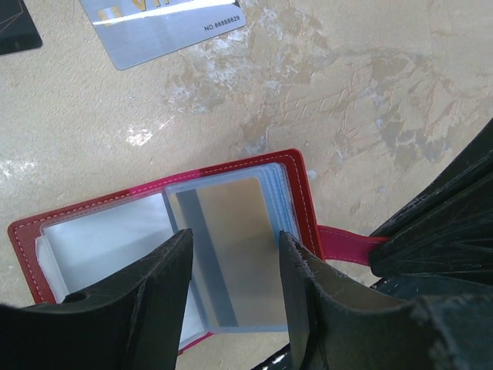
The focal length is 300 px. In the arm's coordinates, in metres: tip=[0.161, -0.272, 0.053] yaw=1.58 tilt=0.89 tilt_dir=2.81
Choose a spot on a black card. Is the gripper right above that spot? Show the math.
Black card: pixel (19, 36)
Spot straight below the gripper: (228, 234)
Offset right in the picture ≈ -0.097 m
Offset up in the picture ≈ 0.097 m
Picture right, in the arm's axes = (cos(yaw), sin(yaw)) = (cos(1.58), sin(1.58)) = (-0.009, 1.000)
Picture up, in the arm's axes = (-sin(yaw), cos(yaw)) = (-1.000, -0.009)
Move = offset right × picture right + offset up × picture up = -0.097 × (-0.009, 1.000) + 0.097 × (-1.000, -0.009) = (-0.096, -0.098) m
Target = tip + move = (0.161, -0.272) + (-0.096, -0.098) = (0.065, -0.370) m
Length of the move = √((-0.096)² + (-0.098)²) = 0.137 m
Lined up (within 0.02 m)? 0.137 ≥ 0.02, so no
